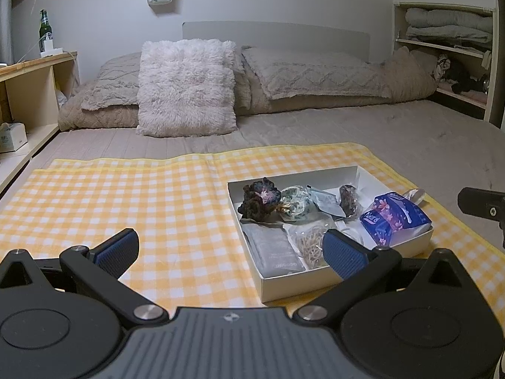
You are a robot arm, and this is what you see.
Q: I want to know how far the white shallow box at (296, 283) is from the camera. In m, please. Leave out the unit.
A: 0.341
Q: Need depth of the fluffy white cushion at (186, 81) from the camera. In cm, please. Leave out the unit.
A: 93.3
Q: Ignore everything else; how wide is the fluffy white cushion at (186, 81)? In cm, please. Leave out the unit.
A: 35.3
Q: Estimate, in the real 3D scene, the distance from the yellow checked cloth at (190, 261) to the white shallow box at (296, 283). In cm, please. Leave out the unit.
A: 17.6
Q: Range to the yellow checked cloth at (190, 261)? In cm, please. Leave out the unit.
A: 42.9
